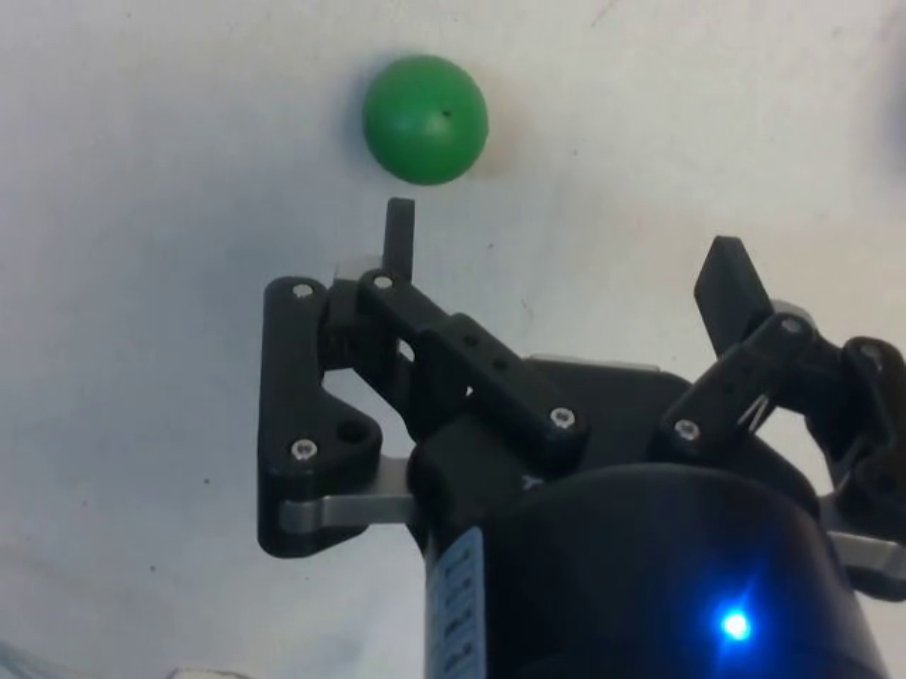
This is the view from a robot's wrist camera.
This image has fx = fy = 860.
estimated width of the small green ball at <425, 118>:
1.7 inches.
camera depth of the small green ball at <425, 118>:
11.1 inches.
